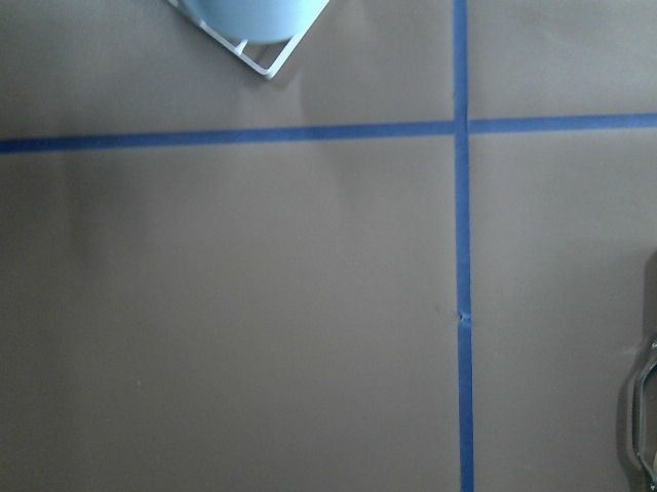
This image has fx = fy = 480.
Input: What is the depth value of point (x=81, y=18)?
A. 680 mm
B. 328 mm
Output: B. 328 mm
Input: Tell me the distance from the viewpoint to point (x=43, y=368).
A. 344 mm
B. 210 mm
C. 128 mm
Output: A. 344 mm
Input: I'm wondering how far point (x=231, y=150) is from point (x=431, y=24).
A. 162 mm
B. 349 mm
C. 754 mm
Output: A. 162 mm
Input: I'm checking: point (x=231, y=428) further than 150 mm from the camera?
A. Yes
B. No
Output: A. Yes
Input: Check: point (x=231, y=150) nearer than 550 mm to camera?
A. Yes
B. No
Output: A. Yes
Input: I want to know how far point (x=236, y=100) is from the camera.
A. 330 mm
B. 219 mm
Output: A. 330 mm
